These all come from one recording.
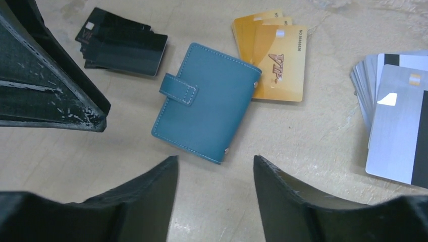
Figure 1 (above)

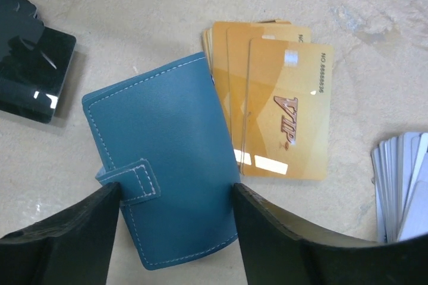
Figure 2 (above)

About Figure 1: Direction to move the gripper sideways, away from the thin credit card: left.
